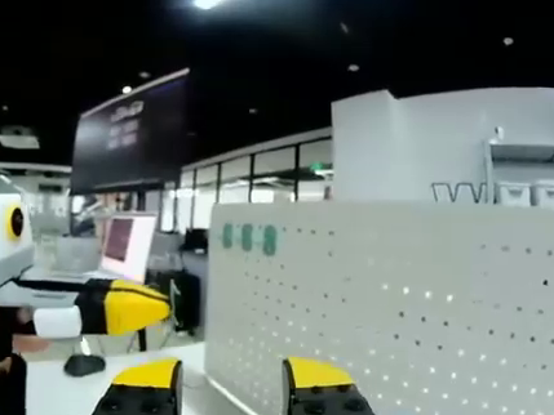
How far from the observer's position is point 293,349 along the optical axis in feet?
1.12

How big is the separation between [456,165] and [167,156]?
100.24 inches

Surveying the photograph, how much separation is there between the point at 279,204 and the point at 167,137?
1.452 ft

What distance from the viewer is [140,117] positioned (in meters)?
0.72

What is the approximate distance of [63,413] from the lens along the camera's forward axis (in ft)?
0.80

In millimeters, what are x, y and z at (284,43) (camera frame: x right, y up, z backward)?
(130, 1515, -2195)

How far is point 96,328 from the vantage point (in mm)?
132

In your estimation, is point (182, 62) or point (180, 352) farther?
point (182, 62)

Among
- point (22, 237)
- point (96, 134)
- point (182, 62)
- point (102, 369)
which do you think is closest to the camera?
point (22, 237)

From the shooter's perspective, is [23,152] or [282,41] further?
[23,152]

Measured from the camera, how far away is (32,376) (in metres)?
0.29

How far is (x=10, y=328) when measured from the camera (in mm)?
99

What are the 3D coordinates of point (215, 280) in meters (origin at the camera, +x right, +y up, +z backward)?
(-0.114, -0.136, -0.486)

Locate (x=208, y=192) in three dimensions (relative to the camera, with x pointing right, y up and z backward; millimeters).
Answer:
(-1341, 302, -5280)

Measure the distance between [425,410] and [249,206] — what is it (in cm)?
38.0

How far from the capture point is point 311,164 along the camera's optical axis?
4.09 m

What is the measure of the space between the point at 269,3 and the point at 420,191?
212.4cm

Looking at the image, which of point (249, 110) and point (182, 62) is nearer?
point (182, 62)

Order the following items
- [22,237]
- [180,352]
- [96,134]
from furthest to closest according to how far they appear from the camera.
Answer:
1. [96,134]
2. [180,352]
3. [22,237]

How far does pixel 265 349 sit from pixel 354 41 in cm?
250.9

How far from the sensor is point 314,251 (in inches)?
13.40

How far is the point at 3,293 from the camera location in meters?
0.10

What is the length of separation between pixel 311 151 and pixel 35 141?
488.3 cm
